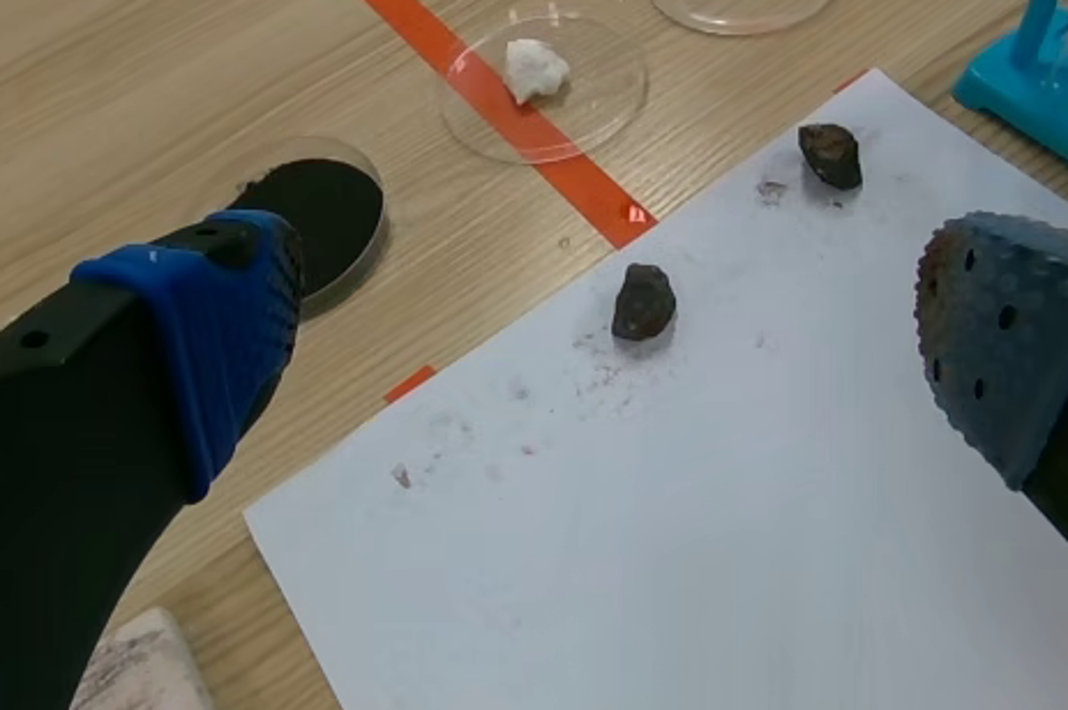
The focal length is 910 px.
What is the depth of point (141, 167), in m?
0.412
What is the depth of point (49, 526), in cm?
7.8
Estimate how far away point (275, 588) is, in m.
0.287
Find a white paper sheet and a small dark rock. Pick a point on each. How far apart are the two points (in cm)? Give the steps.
White paper sheet: at (718, 561), depth ≈ 27.1 cm
Small dark rock: at (647, 300), depth ≈ 30.8 cm
Difference across the image ≈ 7.8 cm
Depth difference = 30.8 − 27.1 = 3.7 cm
Straight-line distance = √(difference across the image² + depth difference²) = √(7.8² + 3.7²) = 8.6 cm
